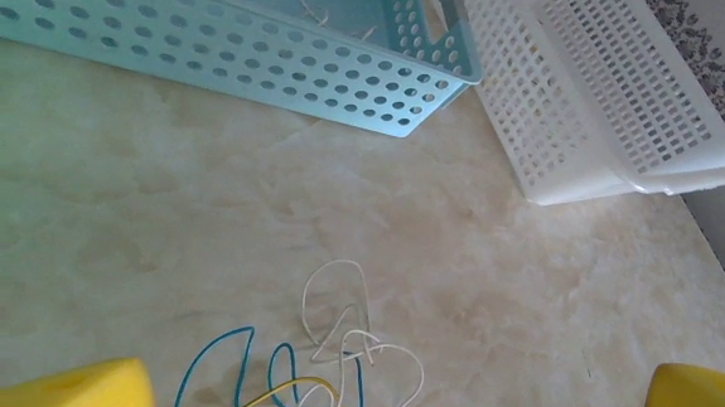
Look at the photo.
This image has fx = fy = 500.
closer_to_gripper the blue basket at pixel x=233, y=32 vs the white basket at pixel x=552, y=62: blue basket
